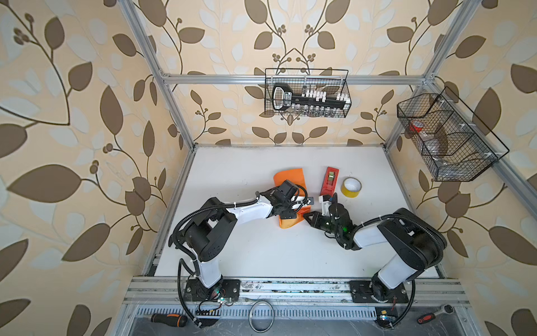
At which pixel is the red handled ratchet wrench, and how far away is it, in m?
(448, 309), 0.707 m
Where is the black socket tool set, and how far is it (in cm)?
(309, 102), 85.7 cm
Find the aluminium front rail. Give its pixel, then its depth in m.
(141, 291), 0.771 m
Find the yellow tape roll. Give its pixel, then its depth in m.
(351, 187), 1.031 m
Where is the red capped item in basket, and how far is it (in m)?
(414, 125), 0.883 m
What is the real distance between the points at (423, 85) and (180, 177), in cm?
128.9
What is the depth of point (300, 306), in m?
0.726
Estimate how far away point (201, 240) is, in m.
0.482
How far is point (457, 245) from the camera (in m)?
0.789
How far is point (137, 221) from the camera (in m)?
0.810
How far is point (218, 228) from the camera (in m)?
0.480
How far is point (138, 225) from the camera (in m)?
0.815
